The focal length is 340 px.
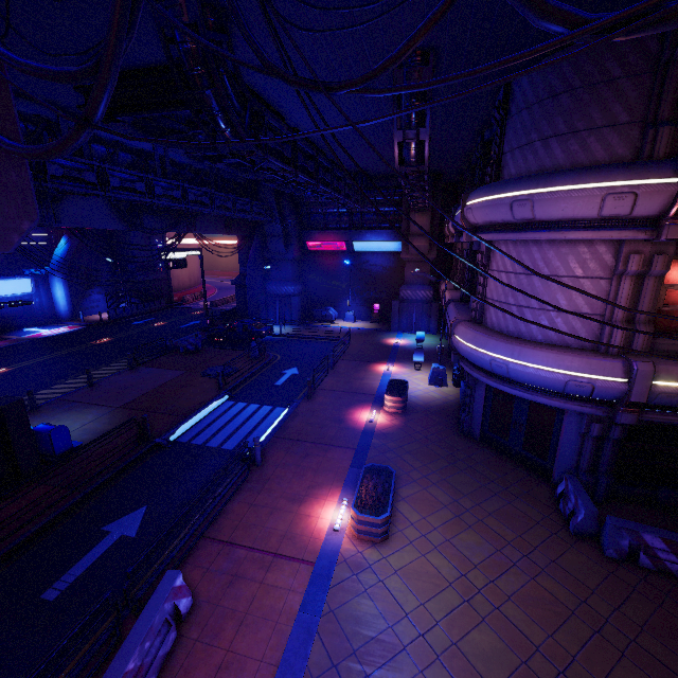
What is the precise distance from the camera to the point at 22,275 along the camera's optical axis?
105ft

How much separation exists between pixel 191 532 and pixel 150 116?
42.9ft

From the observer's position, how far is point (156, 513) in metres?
10.1

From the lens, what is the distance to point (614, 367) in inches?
344

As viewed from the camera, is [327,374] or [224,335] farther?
[224,335]

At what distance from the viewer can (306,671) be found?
6.24 meters

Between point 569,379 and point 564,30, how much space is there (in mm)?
8334

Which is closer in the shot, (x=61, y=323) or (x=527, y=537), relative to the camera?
(x=527, y=537)

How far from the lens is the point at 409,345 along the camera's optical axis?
26.2m

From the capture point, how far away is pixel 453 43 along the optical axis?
8992 millimetres

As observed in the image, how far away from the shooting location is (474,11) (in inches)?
304

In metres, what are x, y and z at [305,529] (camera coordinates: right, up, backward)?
(-0.92, -5.25, -9.35)

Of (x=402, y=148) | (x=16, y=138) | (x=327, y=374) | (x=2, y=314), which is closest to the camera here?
(x=16, y=138)

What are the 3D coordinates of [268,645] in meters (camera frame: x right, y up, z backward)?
(-1.38, -6.01, -6.64)

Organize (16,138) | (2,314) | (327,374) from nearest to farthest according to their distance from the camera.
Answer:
(16,138)
(327,374)
(2,314)

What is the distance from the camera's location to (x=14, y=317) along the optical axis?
32.3 metres

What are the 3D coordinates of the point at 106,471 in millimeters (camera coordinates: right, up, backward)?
(-8012, -4581, -11680)

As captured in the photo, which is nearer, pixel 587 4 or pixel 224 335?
pixel 587 4

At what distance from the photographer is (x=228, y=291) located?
56.9 m

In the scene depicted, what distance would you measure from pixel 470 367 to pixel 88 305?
40.5 m

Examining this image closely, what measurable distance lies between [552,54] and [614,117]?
246 cm

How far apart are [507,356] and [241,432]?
10791 mm

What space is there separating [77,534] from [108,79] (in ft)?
36.0
